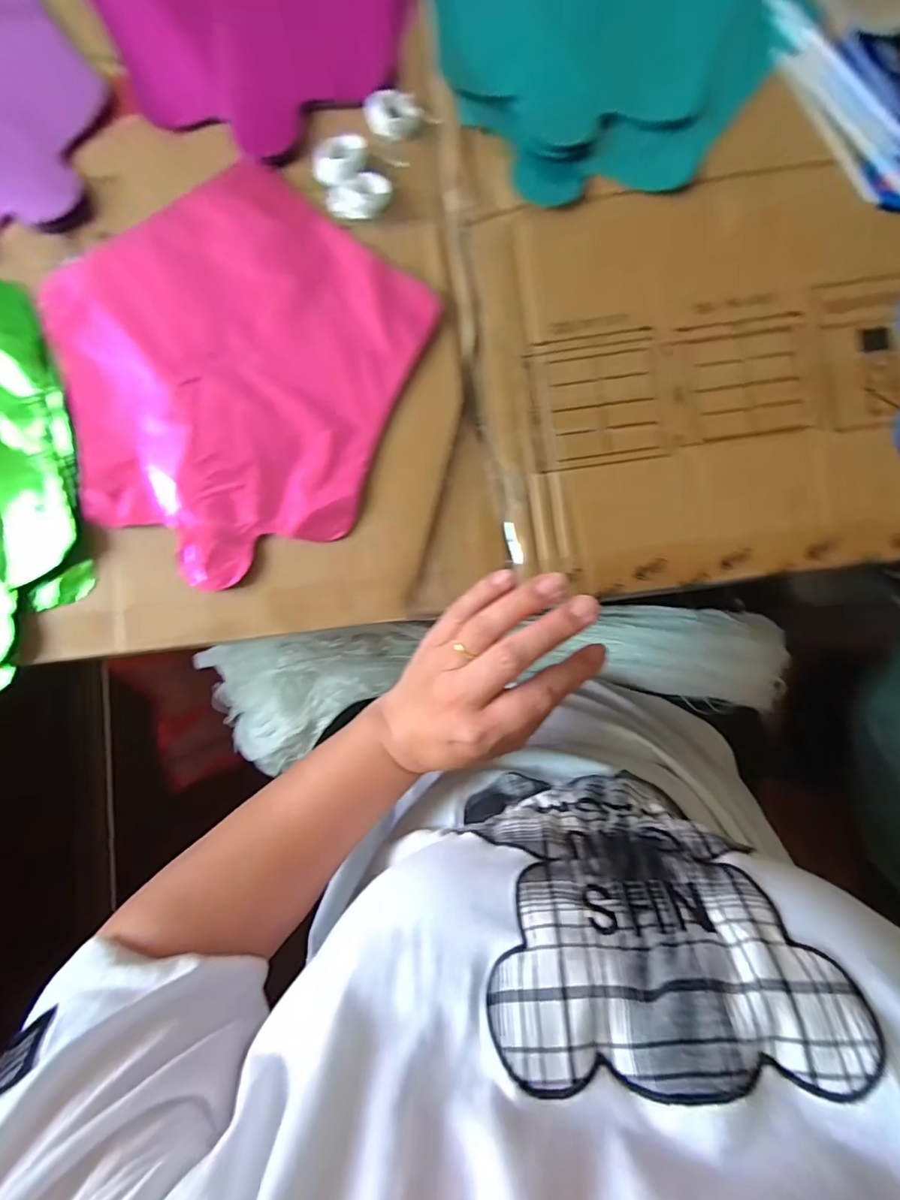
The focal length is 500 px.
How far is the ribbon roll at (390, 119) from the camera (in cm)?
31.4
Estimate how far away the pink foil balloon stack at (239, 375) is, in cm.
31.4
